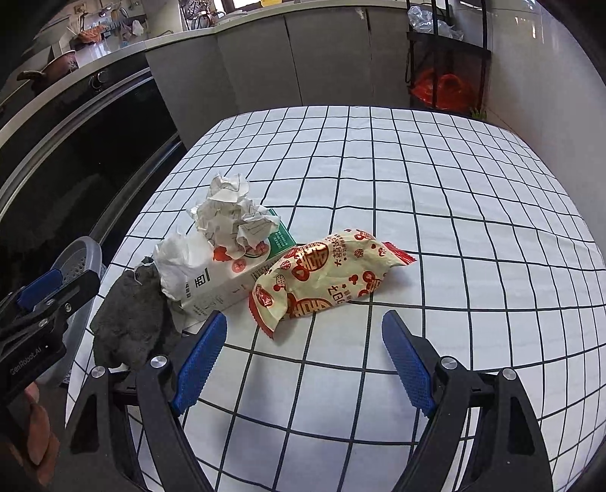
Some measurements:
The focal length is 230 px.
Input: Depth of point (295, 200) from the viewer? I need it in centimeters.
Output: about 23.3 cm
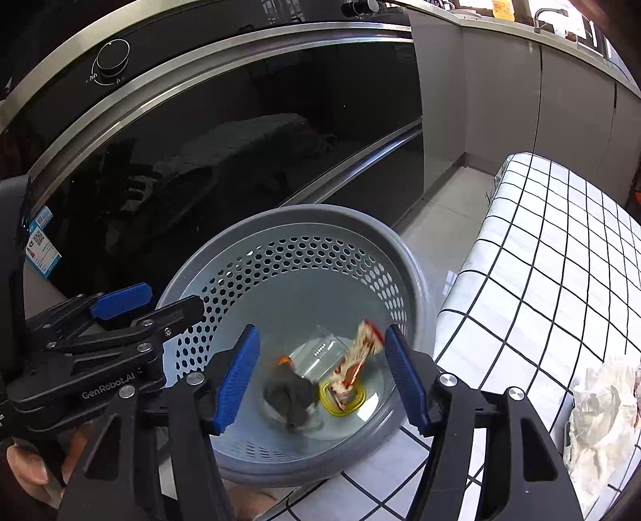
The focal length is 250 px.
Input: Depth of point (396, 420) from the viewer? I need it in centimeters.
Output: about 11.9 cm
